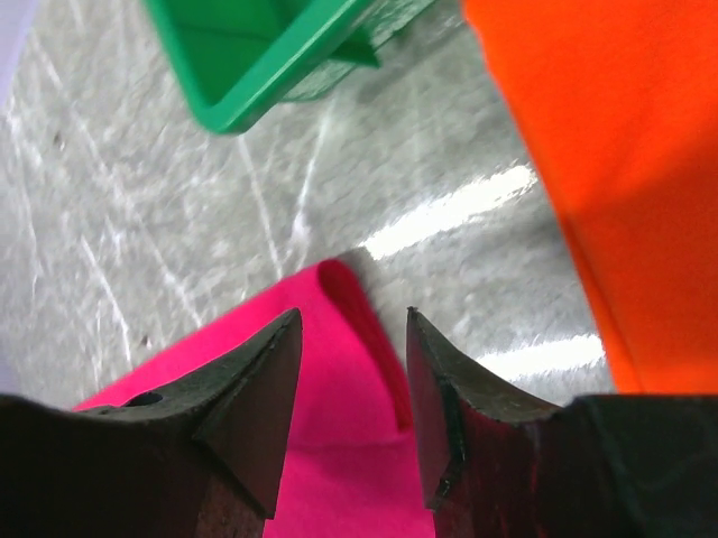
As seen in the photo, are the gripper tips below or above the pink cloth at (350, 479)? In the photo, the gripper tips are above the pink cloth at (350, 479).
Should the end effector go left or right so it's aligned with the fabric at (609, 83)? Easy: right.
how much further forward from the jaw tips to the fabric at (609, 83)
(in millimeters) Around 30 mm to go.
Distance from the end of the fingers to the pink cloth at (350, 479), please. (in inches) It's 6.7 in.
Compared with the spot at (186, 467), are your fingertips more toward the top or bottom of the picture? The fingertips are closer to the top edge than the spot at (186, 467).
